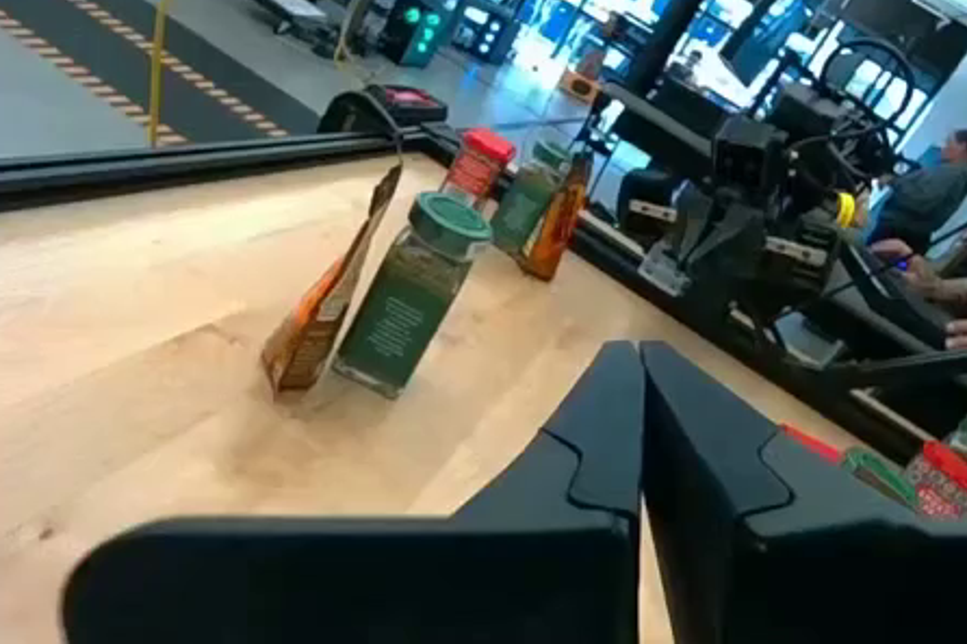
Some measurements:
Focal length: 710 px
Do we move right or left to line up with the jar seen at (404, 295)?
[a] right [b] left
Answer: b
How far forward is the jar seen at (404, 295), measured from the fingertips along where the gripper points?
[a] 5 inches [b] 3 inches [c] 2 inches [d] 10 inches
Answer: d
